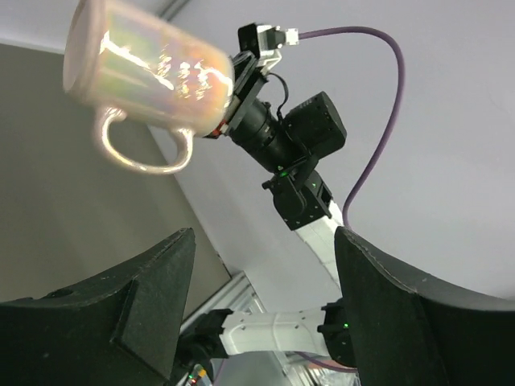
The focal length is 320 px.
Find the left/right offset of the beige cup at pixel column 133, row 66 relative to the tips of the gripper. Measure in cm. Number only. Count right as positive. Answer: -9.0
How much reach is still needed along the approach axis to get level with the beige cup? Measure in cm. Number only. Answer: 12.1
